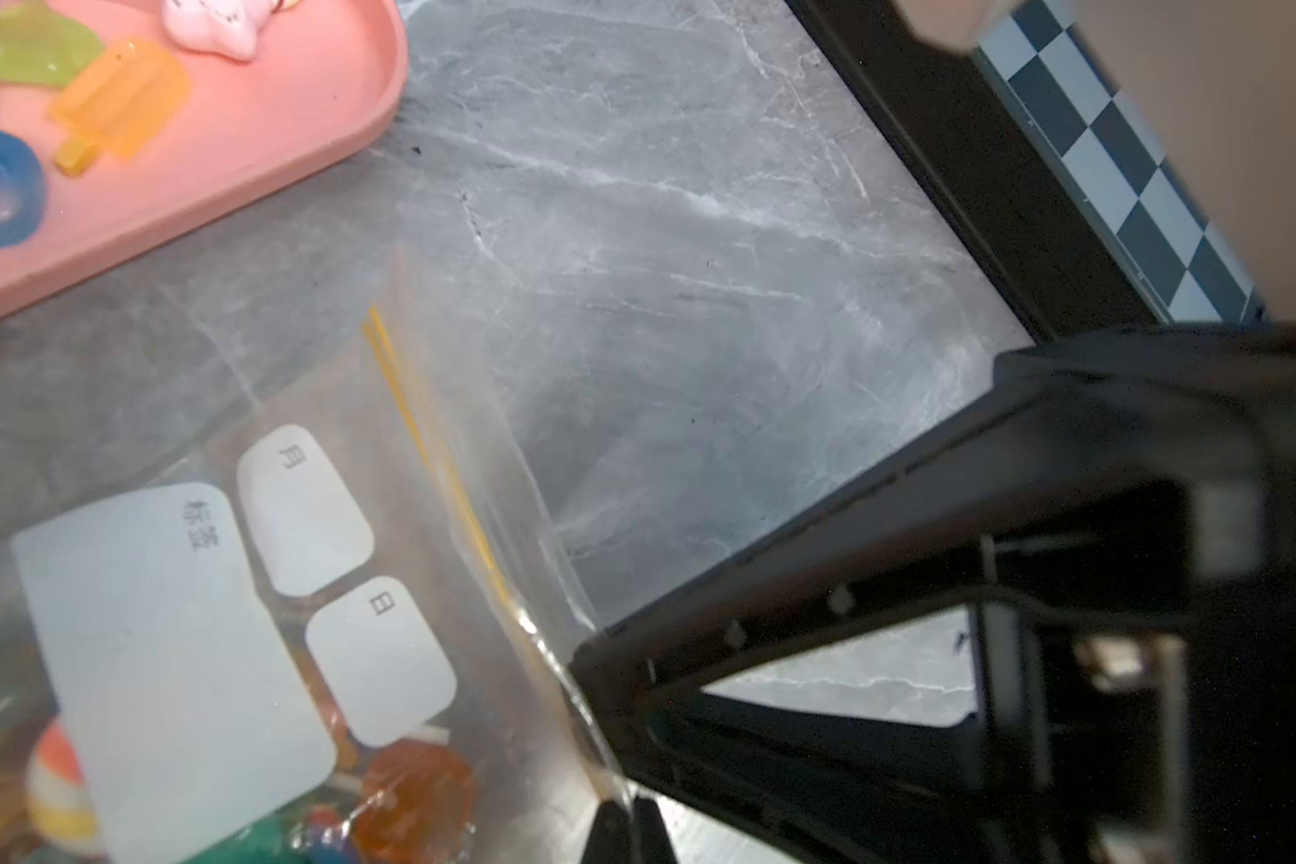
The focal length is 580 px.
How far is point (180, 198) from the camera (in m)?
0.122
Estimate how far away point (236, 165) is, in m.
0.133
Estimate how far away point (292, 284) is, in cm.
13.4
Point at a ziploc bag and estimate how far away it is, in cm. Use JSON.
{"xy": [218, 767], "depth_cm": 9.1}
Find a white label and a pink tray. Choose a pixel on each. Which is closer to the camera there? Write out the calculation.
White label: at (190, 718), depth ≈ 9.2 cm
Pink tray: at (281, 115), depth ≈ 14.0 cm
Compare the depths: 9.2 < 14.0
Closer: white label
